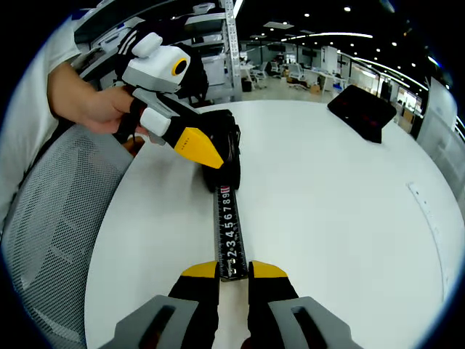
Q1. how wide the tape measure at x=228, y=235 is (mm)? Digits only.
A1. 24

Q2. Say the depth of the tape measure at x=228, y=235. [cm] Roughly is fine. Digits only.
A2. 14

